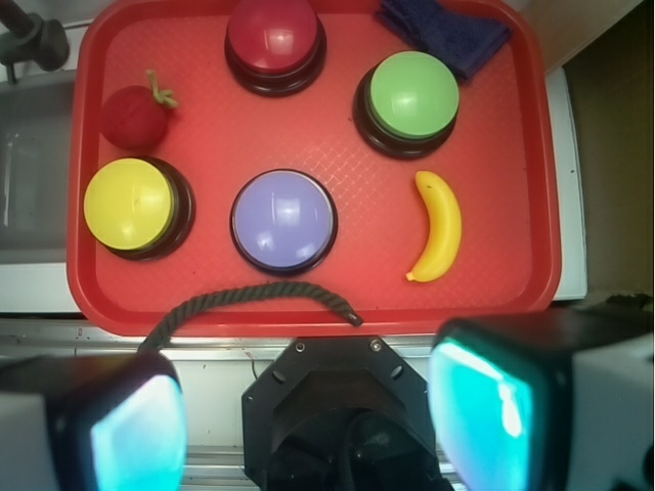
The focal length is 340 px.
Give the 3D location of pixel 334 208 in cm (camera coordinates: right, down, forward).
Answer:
(1.8, -3.3, 26.7)

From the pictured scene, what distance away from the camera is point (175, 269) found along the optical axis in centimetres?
27.6

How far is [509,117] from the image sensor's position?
293 millimetres

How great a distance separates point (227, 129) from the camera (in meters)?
0.28

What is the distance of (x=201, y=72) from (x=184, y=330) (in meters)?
0.22

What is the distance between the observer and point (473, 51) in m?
0.28

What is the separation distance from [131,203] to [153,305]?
0.285ft

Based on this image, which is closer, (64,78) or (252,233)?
(252,233)

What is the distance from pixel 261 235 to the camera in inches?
9.88

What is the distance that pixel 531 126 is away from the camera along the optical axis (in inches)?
11.20

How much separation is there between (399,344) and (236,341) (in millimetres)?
135

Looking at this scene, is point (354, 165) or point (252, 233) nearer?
point (252, 233)

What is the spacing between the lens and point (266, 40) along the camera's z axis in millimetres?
256

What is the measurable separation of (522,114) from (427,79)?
4.19 inches

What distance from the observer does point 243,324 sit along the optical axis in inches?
10.47

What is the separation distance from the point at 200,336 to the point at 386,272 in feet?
0.53

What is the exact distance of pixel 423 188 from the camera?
0.877ft

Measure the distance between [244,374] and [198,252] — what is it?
10.8 cm

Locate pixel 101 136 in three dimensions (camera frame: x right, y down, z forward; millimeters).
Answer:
(-180, -98, 280)

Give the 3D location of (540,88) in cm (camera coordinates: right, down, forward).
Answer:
(20.2, -14.2, 27.9)
